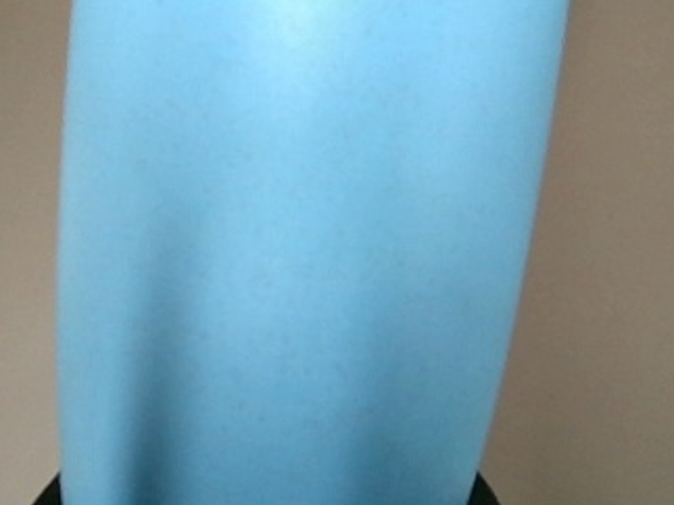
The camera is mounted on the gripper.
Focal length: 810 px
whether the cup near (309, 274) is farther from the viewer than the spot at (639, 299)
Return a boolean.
false
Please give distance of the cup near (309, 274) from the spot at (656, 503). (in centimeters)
Around 46.4 cm.
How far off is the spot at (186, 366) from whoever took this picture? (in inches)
It's about 4.4 in away.
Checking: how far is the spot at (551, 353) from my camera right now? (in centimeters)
51.0 cm or so.
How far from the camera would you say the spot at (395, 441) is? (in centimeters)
That's 11.9 cm.
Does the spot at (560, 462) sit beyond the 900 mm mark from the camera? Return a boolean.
false
